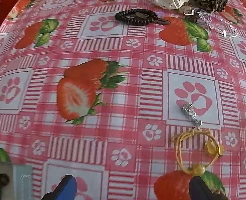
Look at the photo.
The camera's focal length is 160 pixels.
Question: I'm checking: the silver charm at x=192, y=115 further than 8 centimeters from the camera?
A) Yes
B) No
Answer: A

Question: What's the depth of the surface at x=41, y=73 in this frame?
A) 20.1 centimeters
B) 13.6 centimeters
Answer: A

Question: Guess how far the surface at x=222, y=99 is from the lens.
A) 70.2 centimeters
B) 17.2 centimeters
C) 27.5 centimeters
D) 43.9 centimeters
Answer: B

